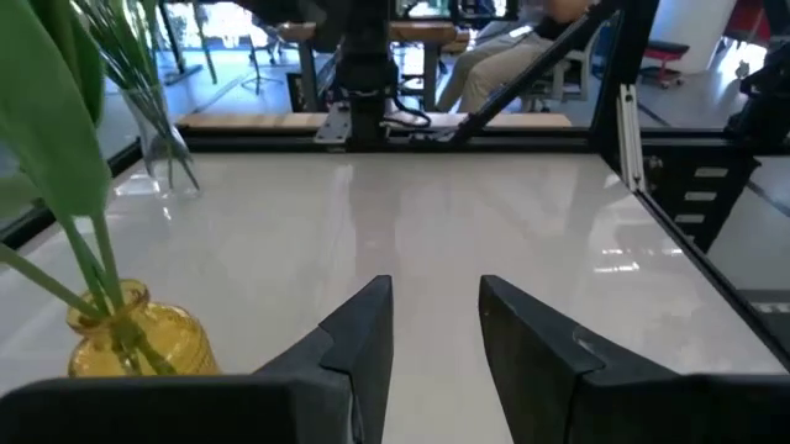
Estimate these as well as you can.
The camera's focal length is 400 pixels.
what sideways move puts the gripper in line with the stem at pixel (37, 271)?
For the stem at pixel (37, 271): 16 centimeters left.

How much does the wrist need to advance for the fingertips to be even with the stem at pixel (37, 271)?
5 centimeters along the approach axis.

